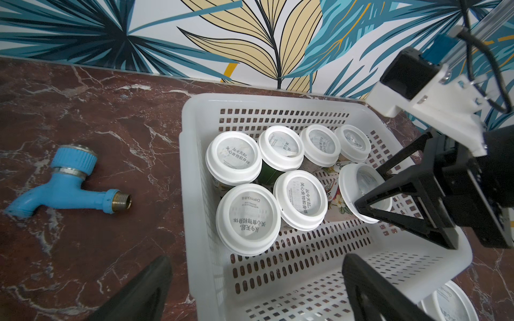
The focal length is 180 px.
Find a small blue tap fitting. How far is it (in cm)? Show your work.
Position in the image: (66, 186)
Edge pixels: (65, 144), (68, 209)
Size in the image = √((68 - 65)² + (209 - 144)²) = 65 px
True size ≈ 7.1 cm
Distance from the camera = focal length × true size / size in the image = 180 × 7.1 / 65 = 19.7 cm
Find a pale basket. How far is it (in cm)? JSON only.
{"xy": [192, 167], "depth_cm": 17.8}
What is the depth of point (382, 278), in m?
0.074
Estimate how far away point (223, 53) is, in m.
0.405
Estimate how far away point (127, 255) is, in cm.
21.0
